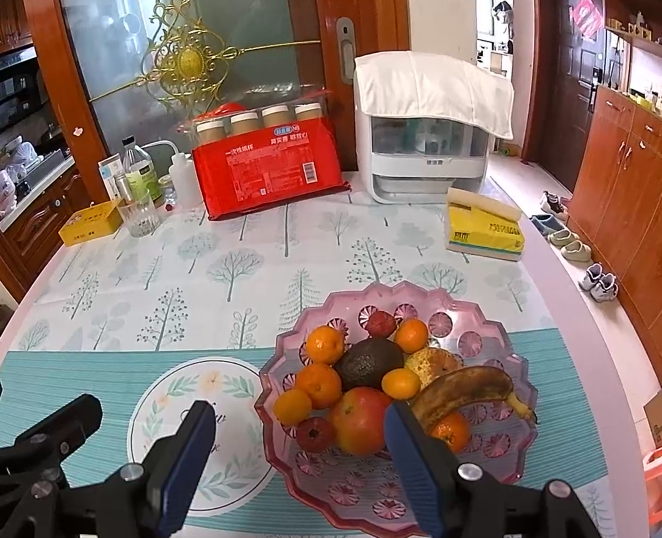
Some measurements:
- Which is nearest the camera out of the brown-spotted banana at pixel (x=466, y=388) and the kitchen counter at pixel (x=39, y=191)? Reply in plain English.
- Of the brown-spotted banana at pixel (x=466, y=388) and the kitchen counter at pixel (x=39, y=191), the one in front from the camera's view is the brown-spotted banana.
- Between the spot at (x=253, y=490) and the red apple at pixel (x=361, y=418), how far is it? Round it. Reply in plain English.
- The spot at (x=253, y=490) lies at a distance from the red apple at pixel (x=361, y=418) of about 14 centimeters.
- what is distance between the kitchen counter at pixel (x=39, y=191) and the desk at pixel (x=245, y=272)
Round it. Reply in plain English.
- The direct distance between the kitchen counter at pixel (x=39, y=191) and the desk at pixel (x=245, y=272) works out to 154 centimeters.
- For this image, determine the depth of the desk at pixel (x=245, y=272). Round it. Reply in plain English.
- Relative to the camera, the desk at pixel (x=245, y=272) sits at a depth of 52 centimeters.
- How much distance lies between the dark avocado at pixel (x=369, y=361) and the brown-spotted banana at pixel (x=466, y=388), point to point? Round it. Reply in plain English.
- The dark avocado at pixel (x=369, y=361) and the brown-spotted banana at pixel (x=466, y=388) sit about 10 centimeters from each other.
